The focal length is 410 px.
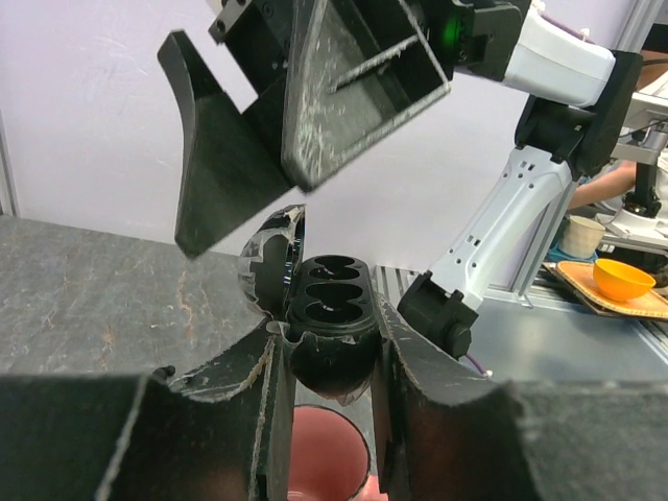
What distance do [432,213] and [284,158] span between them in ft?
2.26

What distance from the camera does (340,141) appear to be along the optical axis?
0.434 feet

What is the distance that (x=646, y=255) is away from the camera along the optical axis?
126.3cm

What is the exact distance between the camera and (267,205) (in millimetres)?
214

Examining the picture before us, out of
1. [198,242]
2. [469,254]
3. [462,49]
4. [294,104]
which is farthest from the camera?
[469,254]

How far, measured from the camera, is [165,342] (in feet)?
1.75

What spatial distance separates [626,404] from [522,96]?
762 mm

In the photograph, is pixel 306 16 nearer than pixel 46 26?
Yes

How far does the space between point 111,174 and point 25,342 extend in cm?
36.5

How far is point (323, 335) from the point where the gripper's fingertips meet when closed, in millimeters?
47

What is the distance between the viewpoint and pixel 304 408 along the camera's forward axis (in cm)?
33.0

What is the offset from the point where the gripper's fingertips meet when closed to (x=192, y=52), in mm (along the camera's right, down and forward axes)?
(-75, -121, 60)

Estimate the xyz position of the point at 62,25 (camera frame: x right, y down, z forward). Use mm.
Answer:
(-443, -361, 645)

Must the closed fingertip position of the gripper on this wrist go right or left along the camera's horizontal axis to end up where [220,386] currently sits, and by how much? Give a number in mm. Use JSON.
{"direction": "left", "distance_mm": 19}

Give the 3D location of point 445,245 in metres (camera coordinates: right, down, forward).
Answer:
(0.208, -0.012, 0.811)

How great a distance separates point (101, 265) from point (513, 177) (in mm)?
625

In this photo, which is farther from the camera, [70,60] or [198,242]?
[70,60]

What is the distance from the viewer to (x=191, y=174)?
18.6 cm

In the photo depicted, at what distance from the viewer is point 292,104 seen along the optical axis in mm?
126

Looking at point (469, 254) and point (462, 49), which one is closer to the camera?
point (462, 49)

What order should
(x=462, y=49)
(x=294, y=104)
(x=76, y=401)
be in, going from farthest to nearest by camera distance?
(x=462, y=49), (x=294, y=104), (x=76, y=401)

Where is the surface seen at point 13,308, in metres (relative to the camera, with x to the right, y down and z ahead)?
(-0.435, 0.075, 0.537)

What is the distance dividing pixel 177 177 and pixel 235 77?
212 mm

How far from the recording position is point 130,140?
72.2 centimetres

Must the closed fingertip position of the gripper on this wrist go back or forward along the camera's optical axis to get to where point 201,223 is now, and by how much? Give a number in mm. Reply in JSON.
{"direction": "forward", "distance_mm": 33}

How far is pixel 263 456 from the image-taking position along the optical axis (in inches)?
2.66

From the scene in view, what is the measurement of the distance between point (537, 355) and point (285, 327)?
0.66 metres
